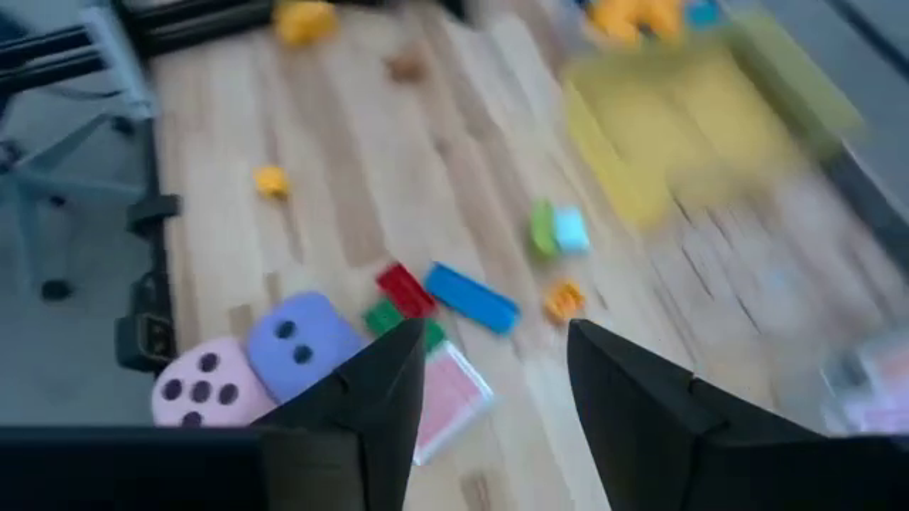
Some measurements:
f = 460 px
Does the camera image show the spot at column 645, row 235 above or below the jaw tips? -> The spot at column 645, row 235 appears above the jaw tips in the camera image.
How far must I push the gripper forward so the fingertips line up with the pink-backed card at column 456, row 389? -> I'd say 25.5 cm.
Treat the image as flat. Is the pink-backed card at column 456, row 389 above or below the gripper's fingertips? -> In the image, the pink-backed card at column 456, row 389 is below the gripper's fingertips.
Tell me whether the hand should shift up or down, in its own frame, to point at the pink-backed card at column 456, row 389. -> Shift down.
